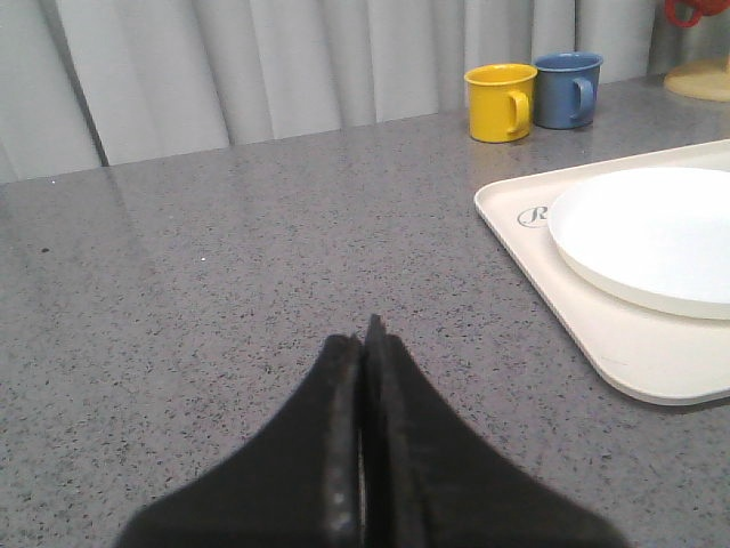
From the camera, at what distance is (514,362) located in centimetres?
32.7

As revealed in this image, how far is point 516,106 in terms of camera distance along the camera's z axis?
0.594m

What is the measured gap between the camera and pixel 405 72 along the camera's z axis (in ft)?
2.353

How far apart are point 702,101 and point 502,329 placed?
48.9cm

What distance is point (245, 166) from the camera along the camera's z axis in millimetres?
657

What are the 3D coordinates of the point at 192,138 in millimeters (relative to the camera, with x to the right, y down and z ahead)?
(-217, -137, 701)

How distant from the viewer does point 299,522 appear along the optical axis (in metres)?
0.058

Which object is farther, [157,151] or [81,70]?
[157,151]

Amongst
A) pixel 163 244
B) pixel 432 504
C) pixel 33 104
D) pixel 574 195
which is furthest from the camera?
pixel 33 104

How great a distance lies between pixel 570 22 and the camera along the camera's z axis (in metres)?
0.723

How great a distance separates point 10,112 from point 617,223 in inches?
26.02

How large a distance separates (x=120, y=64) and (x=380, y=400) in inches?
26.21

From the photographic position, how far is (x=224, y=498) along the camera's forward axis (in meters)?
0.062

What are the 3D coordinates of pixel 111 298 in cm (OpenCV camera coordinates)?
(-19.9, 3.9, 44.0)

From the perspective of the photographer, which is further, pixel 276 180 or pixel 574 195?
pixel 276 180

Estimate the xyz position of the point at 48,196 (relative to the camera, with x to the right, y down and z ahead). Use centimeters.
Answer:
(-36.1, -5.9, 64.2)

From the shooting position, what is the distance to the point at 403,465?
7.3 cm

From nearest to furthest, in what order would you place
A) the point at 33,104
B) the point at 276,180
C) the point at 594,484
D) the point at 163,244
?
1. the point at 594,484
2. the point at 163,244
3. the point at 276,180
4. the point at 33,104

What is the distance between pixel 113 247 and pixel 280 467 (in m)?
0.500

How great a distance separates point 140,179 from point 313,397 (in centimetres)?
62.7

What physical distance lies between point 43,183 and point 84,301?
0.320m

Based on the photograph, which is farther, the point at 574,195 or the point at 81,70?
the point at 81,70

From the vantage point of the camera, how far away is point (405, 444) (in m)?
0.076
